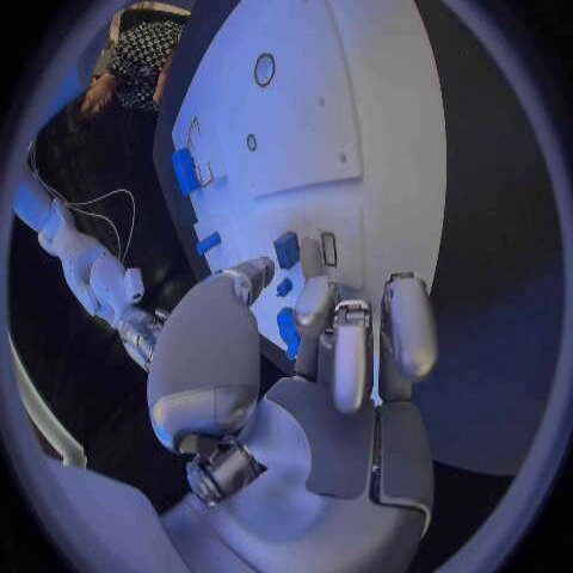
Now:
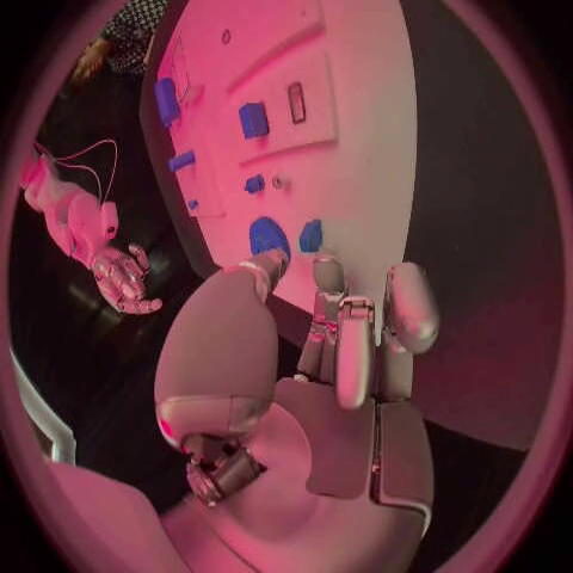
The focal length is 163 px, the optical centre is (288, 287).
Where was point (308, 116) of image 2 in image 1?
[339, 265]
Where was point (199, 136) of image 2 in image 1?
[224, 220]
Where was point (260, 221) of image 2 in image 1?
[288, 315]
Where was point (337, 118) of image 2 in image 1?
[364, 268]
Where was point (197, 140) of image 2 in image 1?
[221, 222]
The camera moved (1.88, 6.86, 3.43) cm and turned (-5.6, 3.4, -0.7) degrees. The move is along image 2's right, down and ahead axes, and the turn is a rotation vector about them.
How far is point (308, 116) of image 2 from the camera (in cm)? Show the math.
Match in image 1: (339, 265)
Lens distortion: small
With the camera's turn undone = (339, 265) rotated by (5.6, -3.4, 0.7) degrees = (330, 250)
Shift in y = 250 − 116 = 134 px
Pixels from centre = 250 − 287 = -37 px
Depth = (focal length × move down − pixels from centre × move ahead) ÷ shift = (163 × 6.86 − (-37) × 3.43) ÷ 134 = (1118.18 − (-126.91)) ÷ 134 = 1245.09 ÷ 134 = 9.3 cm
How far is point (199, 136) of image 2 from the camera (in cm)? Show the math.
Match in image 1: (224, 220)
Lens distortion: too large to triangulate
Estimated depth ≈ 16.7 cm
